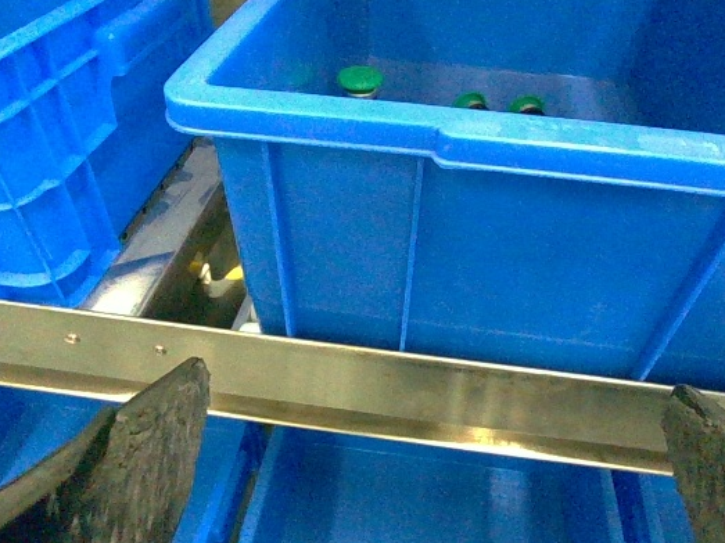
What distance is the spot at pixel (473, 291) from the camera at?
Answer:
From the lens, the spot at pixel (473, 291) is about 0.282m away.
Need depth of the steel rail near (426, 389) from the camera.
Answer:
The picture puts the steel rail near (426, 389) at a depth of 0.298m.
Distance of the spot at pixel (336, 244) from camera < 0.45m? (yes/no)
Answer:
yes
